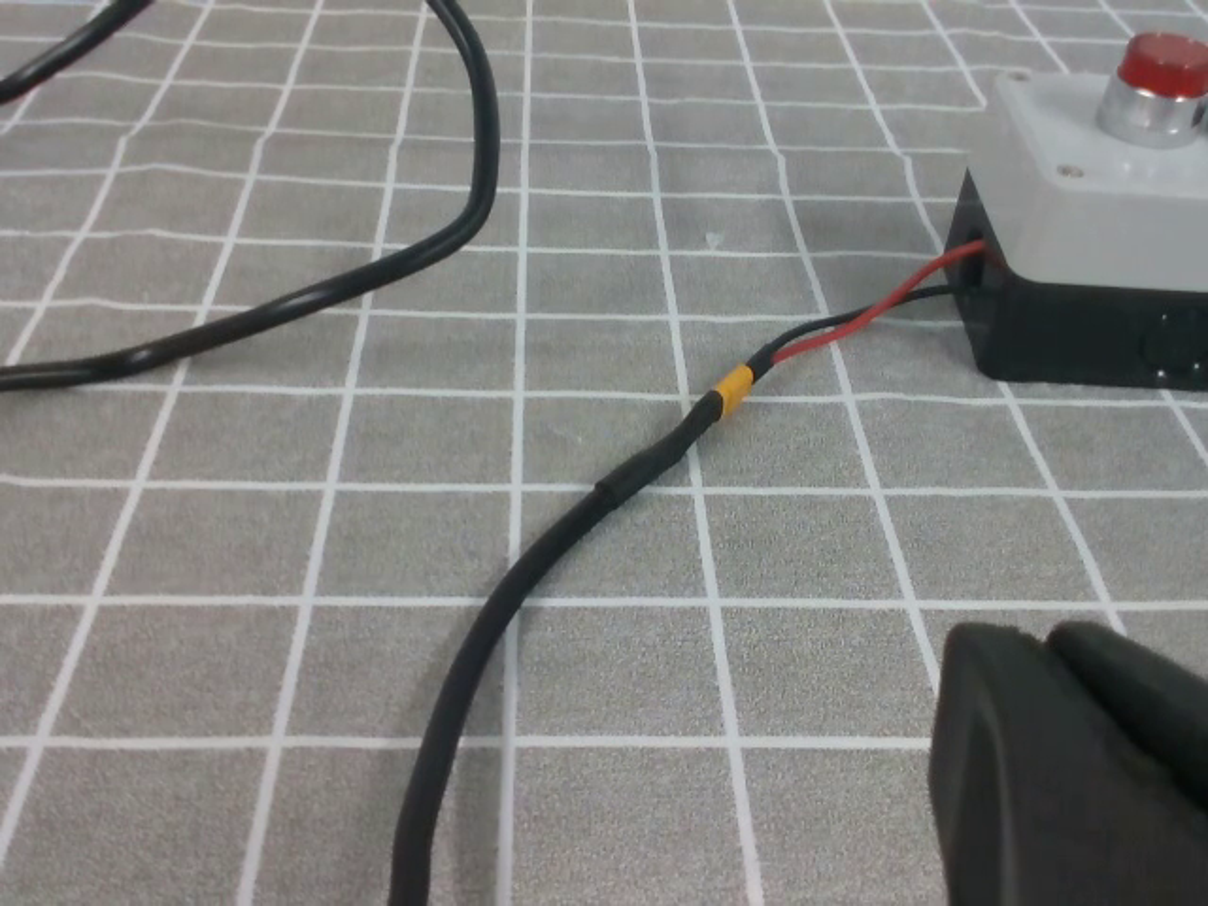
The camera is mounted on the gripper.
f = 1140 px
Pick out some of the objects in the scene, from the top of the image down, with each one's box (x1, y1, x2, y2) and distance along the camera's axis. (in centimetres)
- black cable: [0, 0, 500, 393]; 31.5 cm
- black cable: [389, 310, 864, 906]; 22.8 cm

